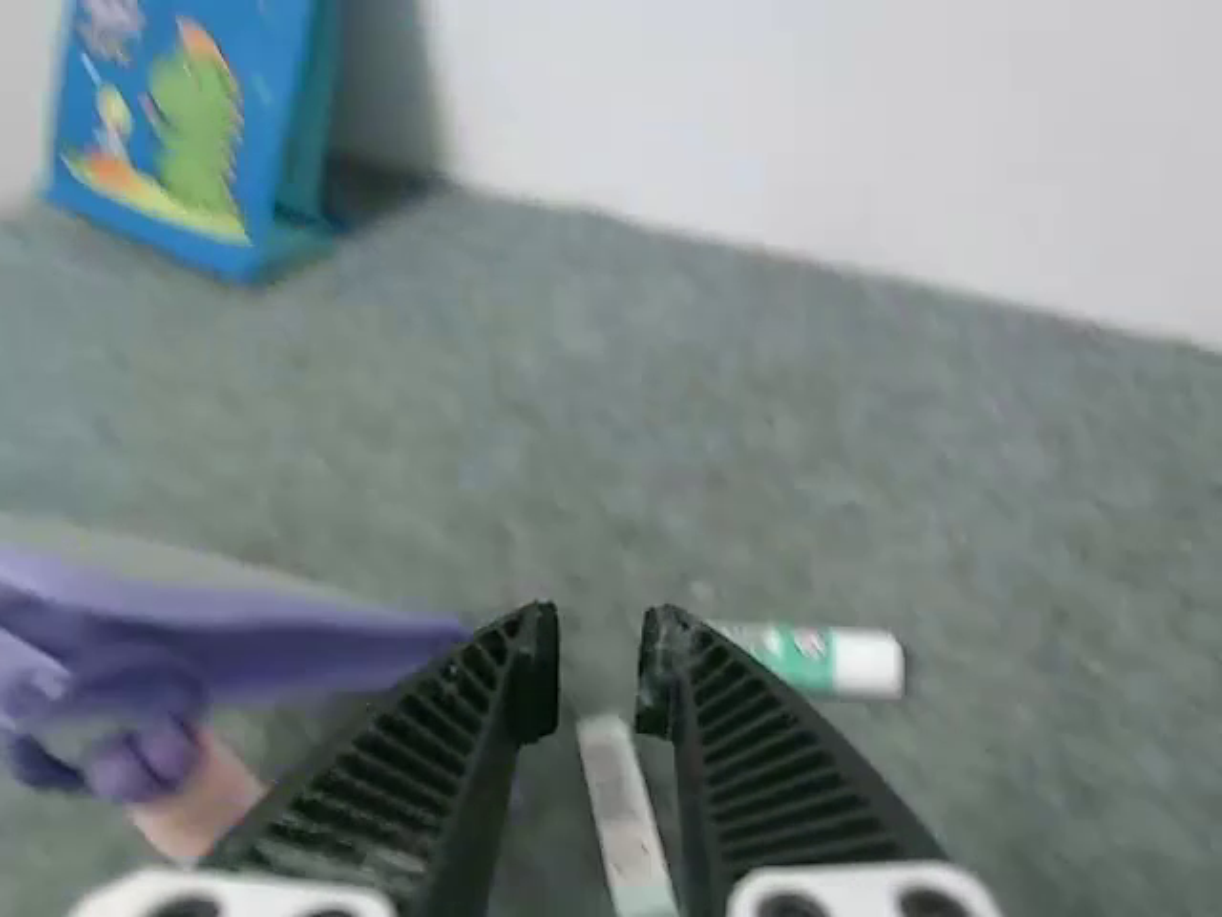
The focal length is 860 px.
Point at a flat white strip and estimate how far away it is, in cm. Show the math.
Position in the image: (621, 824)
Opposite edges: (596, 824), (654, 811)
Size in pixels = √((654 − 596)² + (824 − 811)²) = 59 px
Real size ≈ 1.7 cm
Distance from the camera = focal length × real size ÷ size in pixels = 860 × 1.7 ÷ 59 = 24.8 cm
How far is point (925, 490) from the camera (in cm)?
35.6
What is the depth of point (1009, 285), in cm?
44.1
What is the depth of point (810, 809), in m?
0.09
